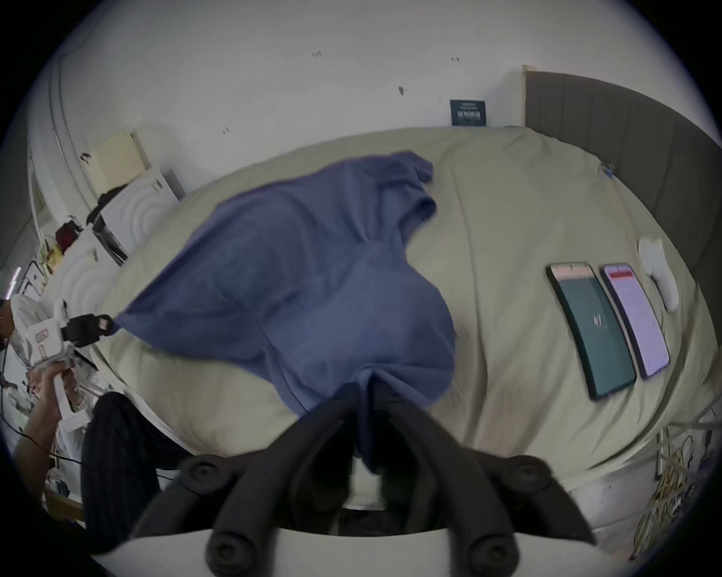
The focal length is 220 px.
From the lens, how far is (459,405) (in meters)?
0.145

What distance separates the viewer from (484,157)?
402 millimetres

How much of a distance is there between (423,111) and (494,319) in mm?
1070

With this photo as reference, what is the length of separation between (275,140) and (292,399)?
1.271 meters

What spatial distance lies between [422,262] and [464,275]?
5.1 cm

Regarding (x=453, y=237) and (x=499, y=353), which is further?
(x=453, y=237)

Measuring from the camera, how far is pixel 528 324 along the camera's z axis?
0.557 ft

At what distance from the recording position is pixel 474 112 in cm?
73.0

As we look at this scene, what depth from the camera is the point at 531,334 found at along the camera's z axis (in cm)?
16.3

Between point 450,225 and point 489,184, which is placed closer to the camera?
point 450,225

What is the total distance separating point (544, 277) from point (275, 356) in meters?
0.310

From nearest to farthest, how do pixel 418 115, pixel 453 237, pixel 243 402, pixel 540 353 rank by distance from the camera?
pixel 540 353, pixel 243 402, pixel 453 237, pixel 418 115

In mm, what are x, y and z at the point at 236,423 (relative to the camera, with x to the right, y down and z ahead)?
(-121, 131, 165)

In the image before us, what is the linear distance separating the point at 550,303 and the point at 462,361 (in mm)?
123

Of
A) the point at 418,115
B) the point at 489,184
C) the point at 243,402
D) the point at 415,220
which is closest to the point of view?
the point at 243,402

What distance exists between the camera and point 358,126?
89.1 centimetres

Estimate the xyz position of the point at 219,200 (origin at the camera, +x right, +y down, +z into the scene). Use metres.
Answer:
(-0.517, -0.323, 0.653)

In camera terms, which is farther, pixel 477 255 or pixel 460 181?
pixel 460 181

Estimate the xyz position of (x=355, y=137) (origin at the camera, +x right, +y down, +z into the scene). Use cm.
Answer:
(-2.6, -63.3, 78.5)

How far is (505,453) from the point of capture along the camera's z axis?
11.0 cm

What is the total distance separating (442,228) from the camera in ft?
0.916

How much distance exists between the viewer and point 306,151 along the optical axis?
80.8cm
